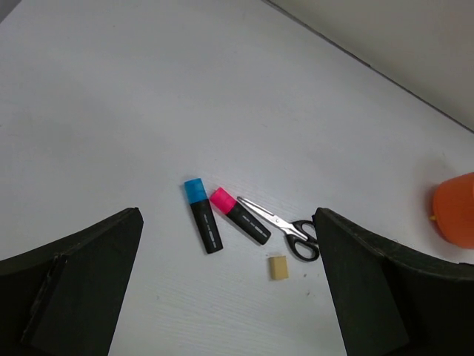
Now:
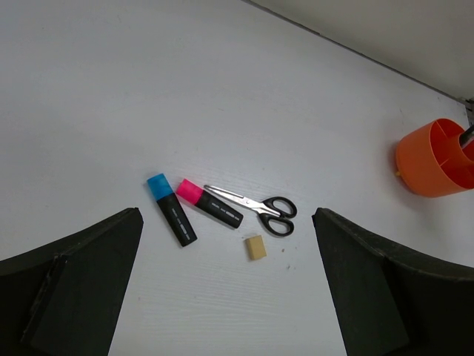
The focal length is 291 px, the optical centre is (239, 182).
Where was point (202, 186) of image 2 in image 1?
[236, 197]
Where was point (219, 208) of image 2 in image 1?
[249, 221]
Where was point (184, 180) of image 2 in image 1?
[220, 188]
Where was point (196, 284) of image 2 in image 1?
[215, 293]
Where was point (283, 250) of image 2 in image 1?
[305, 275]
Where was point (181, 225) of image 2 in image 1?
[210, 232]
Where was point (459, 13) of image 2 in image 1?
out of view
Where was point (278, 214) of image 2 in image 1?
[305, 238]
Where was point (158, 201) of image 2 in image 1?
[192, 205]
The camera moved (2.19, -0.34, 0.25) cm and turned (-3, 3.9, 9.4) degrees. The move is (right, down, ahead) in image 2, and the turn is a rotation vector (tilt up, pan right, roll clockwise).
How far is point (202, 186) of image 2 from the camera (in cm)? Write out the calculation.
Same point in image 1: (236, 197)
Lens distortion: small
With the camera's turn undone = (236, 197) rotated by (3, -3.9, -9.4) degrees = (217, 184)
Parallax in x = 217 - 202 = 15 px
Pixels from centre = 217 - 239 = -22 px
Depth = (focal length * move right - pixels from centre * move ahead) / parallax = (291 * 2.19 - (-22) * 0.25) / 15 = (637.29 - (-5.5)) / 15 = 642.79 / 15 = 42.9 cm
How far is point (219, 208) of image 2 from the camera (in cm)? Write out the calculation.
Same point in image 1: (249, 221)
Lens distortion: small
With the camera's turn undone = (249, 221) rotated by (3, -3.9, -9.4) degrees = (234, 205)
Parallax in x = 234 - 219 = 15 px
Pixels from centre = 234 - 239 = -5 px
Depth = (focal length * move right - pixels from centre * move ahead) / parallax = (291 * 2.19 - (-5) * 0.25) / 15 = (637.29 - (-1.25)) / 15 = 638.54 / 15 = 42.6 cm
